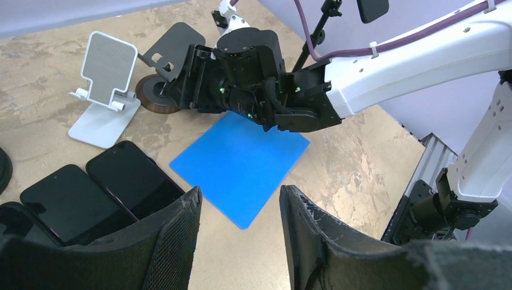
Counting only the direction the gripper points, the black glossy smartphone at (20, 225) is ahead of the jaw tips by six centimetres.
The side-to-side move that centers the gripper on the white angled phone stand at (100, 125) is twenty-four centimetres left.
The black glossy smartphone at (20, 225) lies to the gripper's left.
